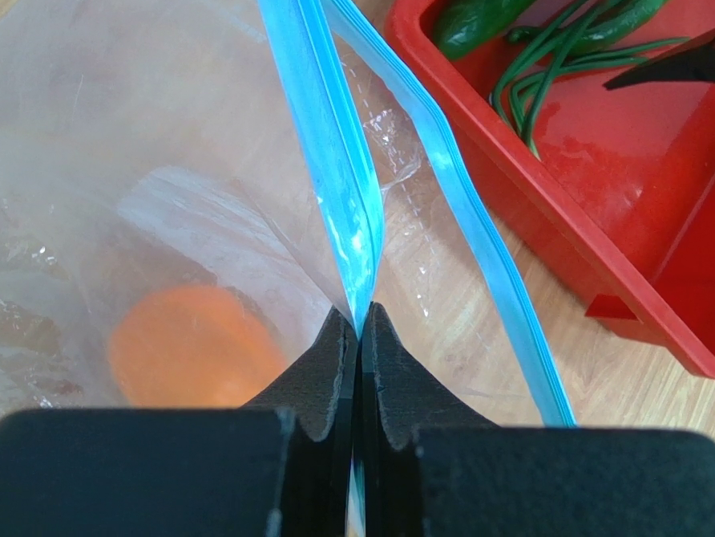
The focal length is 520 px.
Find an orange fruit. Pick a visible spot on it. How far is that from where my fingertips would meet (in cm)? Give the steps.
Where the fingertips would meet: at (360, 319), depth ≈ 14.9 cm
Orange fruit: at (193, 353), depth ≈ 28.0 cm
Ahead = object depth − fingertip depth = 28.0 − 14.9 = 13.1 cm
Right of the fingertips ≈ -9.1 cm
Down from the fingertips ≈ 3.5 cm
Straight-line distance = √(ahead² + right² + down²) = √(13.1² + (-9.1)² + 3.5²) = 16.3 cm
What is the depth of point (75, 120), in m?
0.266
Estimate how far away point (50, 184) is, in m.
0.260
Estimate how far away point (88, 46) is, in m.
0.269
